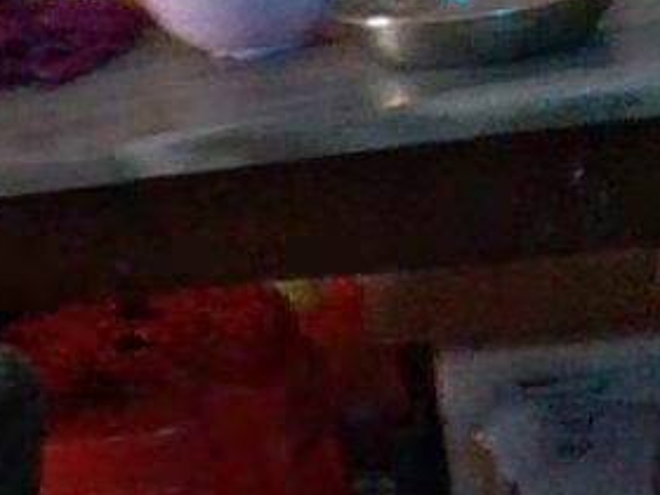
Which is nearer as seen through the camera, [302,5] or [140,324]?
[302,5]

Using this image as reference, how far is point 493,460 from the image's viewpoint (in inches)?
37.44

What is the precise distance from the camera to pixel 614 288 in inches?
40.00

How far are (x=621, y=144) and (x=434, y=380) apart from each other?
63.3 centimetres

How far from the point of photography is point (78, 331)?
832mm

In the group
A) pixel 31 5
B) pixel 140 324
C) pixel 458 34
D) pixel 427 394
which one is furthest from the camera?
pixel 427 394

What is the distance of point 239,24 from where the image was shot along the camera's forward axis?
54.5cm

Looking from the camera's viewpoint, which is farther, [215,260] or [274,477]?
[274,477]

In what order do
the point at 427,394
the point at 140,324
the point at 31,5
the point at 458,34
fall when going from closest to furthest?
the point at 458,34
the point at 31,5
the point at 140,324
the point at 427,394

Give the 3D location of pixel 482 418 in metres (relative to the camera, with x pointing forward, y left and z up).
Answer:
(1.010, -0.161, -0.182)

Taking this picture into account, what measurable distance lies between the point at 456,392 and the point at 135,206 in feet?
2.049

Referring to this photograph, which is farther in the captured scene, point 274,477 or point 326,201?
point 274,477

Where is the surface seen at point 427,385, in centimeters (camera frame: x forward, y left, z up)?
(107.6, -11.0, -15.7)

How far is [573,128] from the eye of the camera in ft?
1.466

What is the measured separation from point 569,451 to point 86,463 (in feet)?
1.544

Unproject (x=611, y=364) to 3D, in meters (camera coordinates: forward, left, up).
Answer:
(0.988, -0.289, -0.121)

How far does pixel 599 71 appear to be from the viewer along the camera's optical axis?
0.449m

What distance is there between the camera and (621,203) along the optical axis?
470 millimetres

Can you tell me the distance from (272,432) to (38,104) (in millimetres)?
312

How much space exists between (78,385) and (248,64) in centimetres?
33.7

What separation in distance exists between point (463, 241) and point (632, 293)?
1.892 feet

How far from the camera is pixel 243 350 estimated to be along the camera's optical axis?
0.767 metres

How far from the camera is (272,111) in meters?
0.467
